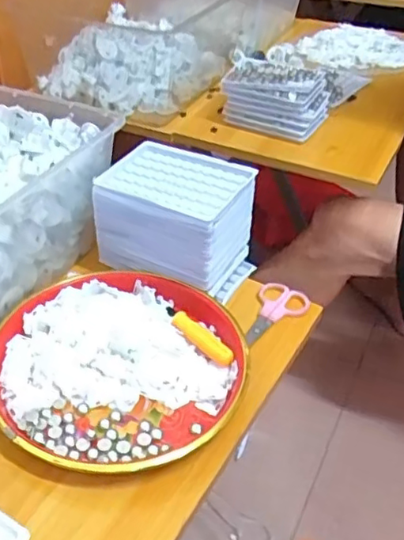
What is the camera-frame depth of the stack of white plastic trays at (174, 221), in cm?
59.0
